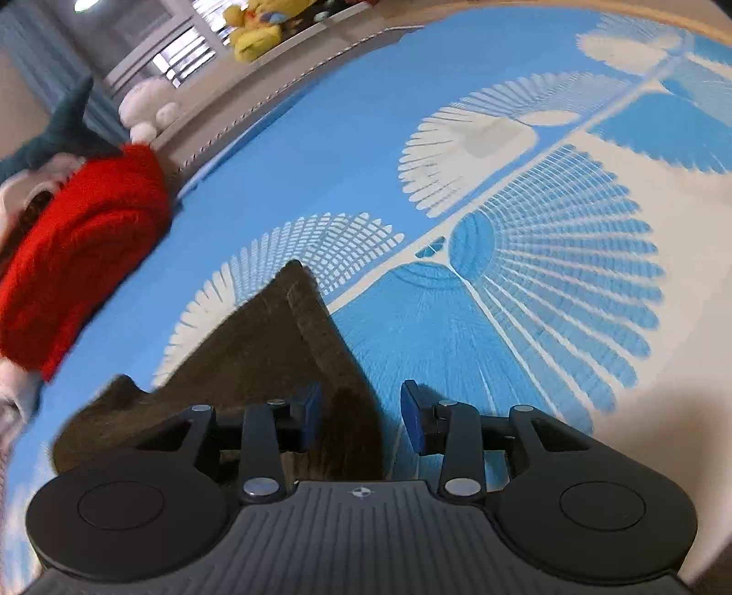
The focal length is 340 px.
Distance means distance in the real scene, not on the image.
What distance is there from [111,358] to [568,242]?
1.767 feet

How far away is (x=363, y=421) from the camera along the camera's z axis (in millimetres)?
139

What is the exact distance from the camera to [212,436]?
3.06 inches

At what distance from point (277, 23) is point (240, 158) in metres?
0.652

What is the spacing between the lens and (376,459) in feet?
0.423

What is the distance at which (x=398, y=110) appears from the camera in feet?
1.186

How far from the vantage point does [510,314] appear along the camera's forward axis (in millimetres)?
155

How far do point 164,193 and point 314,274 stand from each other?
0.567m

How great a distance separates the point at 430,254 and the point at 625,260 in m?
0.116

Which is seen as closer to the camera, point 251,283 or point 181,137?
point 251,283

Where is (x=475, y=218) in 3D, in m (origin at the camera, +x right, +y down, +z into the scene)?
(0.070, -0.056, 0.203)

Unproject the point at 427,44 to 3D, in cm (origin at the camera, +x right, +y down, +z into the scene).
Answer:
(12.4, -50.5, 50.6)

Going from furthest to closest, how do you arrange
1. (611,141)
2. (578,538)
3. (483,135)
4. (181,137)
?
(181,137)
(483,135)
(611,141)
(578,538)

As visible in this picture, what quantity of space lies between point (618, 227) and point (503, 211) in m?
0.074

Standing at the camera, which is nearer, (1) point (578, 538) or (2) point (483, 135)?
(1) point (578, 538)

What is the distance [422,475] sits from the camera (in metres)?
0.118

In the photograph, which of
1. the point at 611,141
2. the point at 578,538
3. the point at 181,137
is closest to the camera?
the point at 578,538

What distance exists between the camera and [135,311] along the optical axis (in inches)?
16.97

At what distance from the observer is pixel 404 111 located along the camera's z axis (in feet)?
1.145

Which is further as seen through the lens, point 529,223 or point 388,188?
point 388,188

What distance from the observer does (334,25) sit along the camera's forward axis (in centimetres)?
79.3

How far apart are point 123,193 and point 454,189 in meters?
0.589

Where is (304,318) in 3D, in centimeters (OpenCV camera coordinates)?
(-3.3, 0.6, 18.9)
